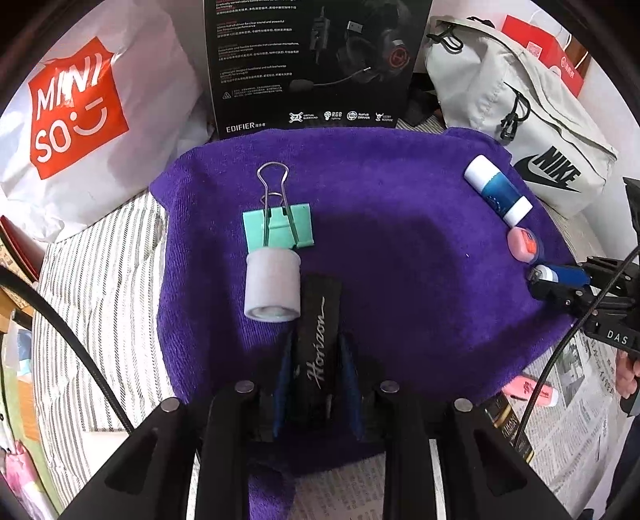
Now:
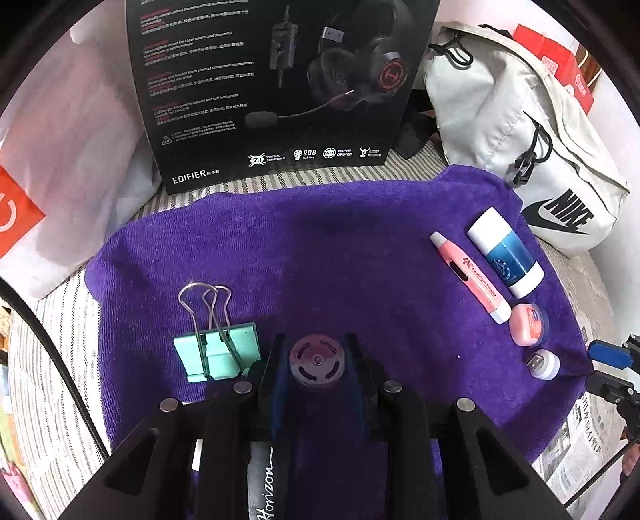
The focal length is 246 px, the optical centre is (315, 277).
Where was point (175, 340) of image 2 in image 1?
[244, 215]
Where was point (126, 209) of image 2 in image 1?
[185, 148]
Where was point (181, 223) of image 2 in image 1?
[246, 145]
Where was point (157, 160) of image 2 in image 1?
[215, 112]
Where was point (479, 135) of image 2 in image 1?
[471, 104]
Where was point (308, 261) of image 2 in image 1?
[343, 180]
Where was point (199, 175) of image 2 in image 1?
[249, 126]
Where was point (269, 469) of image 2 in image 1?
[320, 317]
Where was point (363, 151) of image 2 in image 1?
[378, 116]
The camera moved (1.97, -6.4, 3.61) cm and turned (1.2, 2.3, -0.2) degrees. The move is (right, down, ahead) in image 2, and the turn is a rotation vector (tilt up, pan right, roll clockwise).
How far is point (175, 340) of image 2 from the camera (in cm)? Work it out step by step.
Same point in image 1: (244, 215)
Lens distortion: too large to triangulate
Depth ≈ 10.1 cm
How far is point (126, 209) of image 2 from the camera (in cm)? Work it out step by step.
Same point in image 1: (185, 148)
Lens distortion: too large to triangulate
Depth ≈ 14.5 cm
